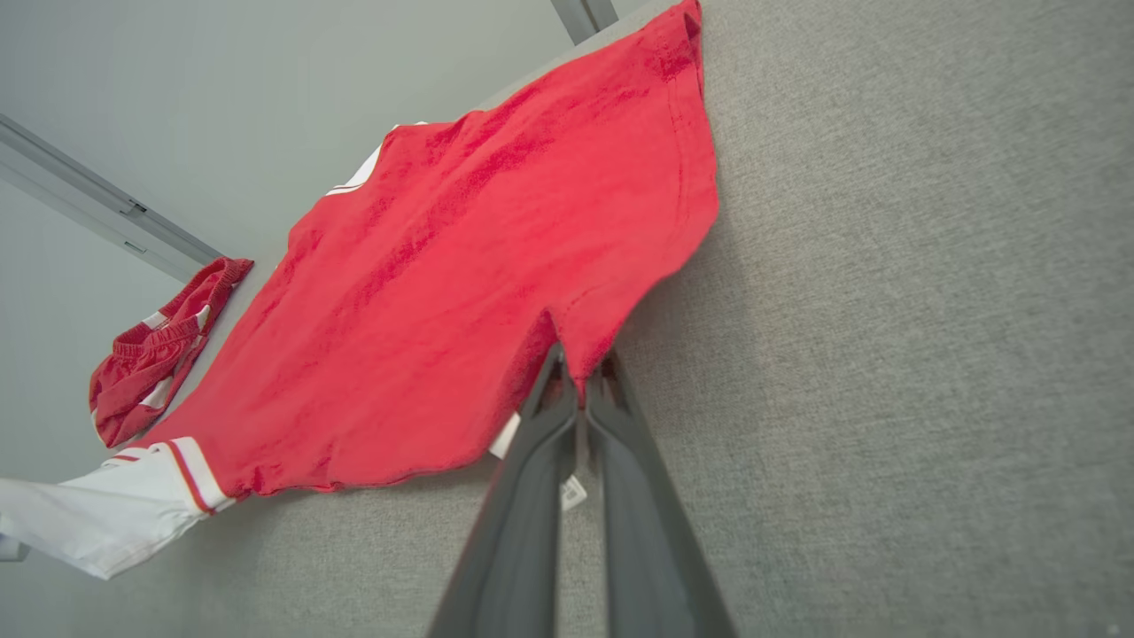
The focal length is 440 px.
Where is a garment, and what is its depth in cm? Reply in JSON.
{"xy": [139, 375], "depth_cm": 42.3}
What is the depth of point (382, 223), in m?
0.34
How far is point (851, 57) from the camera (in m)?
0.19
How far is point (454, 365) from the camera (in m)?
0.21
